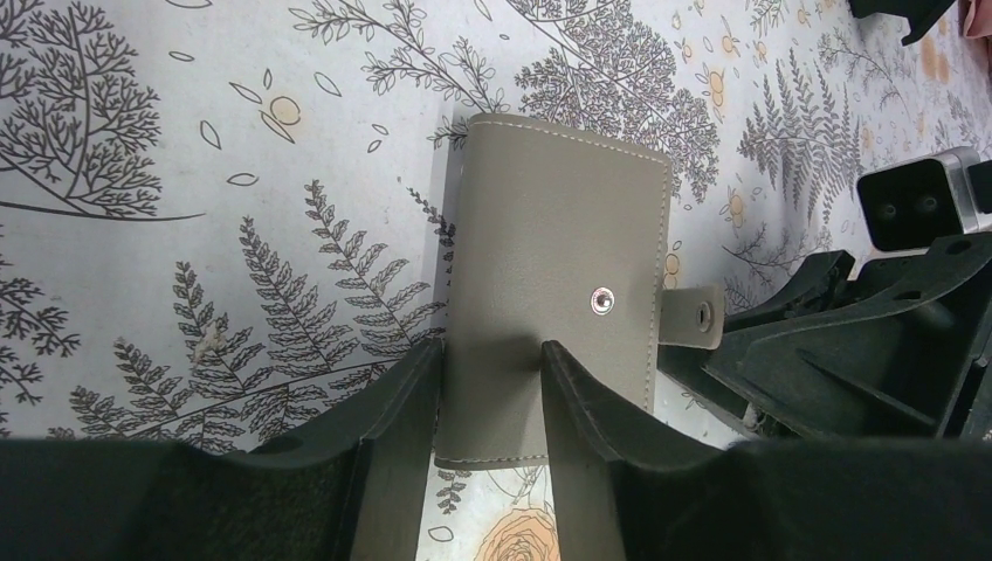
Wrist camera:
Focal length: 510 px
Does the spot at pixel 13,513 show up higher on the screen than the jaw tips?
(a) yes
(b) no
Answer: (b) no
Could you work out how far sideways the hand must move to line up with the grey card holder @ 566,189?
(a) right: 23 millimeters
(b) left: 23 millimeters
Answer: (a) right: 23 millimeters
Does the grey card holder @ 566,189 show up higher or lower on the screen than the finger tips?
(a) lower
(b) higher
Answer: (b) higher
